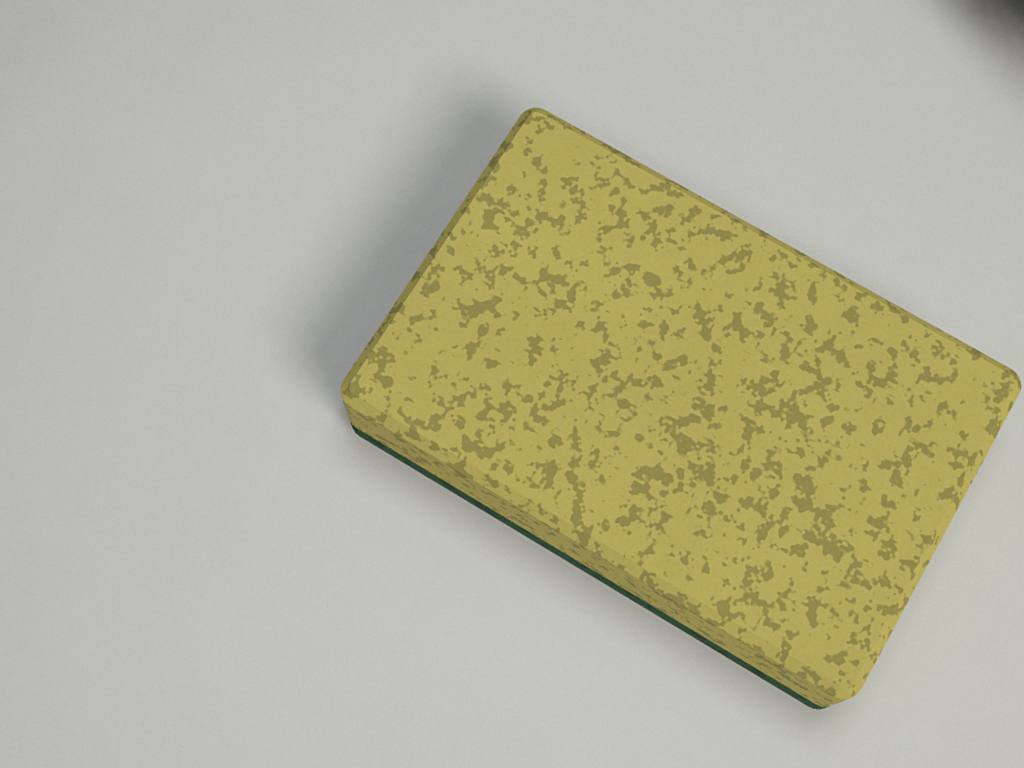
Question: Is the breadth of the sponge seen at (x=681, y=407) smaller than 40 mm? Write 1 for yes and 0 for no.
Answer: 0

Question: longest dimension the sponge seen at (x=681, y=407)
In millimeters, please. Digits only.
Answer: 113

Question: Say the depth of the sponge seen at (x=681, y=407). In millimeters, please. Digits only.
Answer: 297

